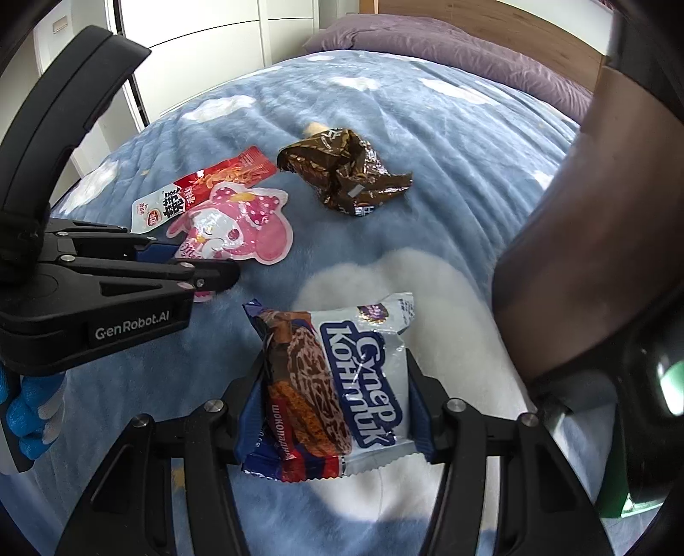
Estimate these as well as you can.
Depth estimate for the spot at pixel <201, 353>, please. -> 12.6 cm
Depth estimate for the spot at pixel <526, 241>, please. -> 12.6 cm
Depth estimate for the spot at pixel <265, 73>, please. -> 49.9 cm
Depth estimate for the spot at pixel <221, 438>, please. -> 6.4 cm
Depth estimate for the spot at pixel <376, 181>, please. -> 16.3 cm
